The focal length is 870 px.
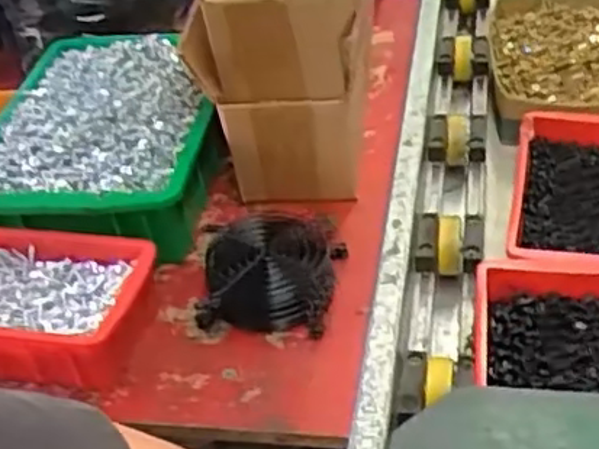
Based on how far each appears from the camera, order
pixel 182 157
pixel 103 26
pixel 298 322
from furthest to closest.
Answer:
pixel 103 26 → pixel 182 157 → pixel 298 322

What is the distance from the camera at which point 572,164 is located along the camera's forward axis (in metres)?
0.74

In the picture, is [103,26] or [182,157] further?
[103,26]

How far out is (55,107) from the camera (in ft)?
2.35

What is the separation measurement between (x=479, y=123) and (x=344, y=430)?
36.3cm

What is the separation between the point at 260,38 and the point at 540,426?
1.069ft

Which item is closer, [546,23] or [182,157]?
[182,157]

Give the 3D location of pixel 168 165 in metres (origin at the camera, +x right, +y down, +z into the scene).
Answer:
(-0.096, -0.044, 0.649)

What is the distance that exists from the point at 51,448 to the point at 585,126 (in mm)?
589

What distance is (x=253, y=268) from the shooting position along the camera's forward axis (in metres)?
0.61

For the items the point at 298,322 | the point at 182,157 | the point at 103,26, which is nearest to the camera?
the point at 298,322

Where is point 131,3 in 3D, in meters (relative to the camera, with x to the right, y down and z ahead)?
(-0.161, -0.212, 0.837)

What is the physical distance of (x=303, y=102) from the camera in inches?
25.07

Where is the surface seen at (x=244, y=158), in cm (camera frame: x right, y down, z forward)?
(-4.3, -5.2, 68.8)

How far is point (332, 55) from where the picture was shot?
62.1cm

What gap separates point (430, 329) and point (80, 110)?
325 mm

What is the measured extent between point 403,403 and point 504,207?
0.859 feet

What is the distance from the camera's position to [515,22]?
90.3 centimetres

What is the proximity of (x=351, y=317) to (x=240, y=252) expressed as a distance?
9.3 cm

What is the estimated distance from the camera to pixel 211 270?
0.63m

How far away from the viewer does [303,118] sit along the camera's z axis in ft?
2.13

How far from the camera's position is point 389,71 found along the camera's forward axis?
0.84m

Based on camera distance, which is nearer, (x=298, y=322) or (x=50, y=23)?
(x=298, y=322)
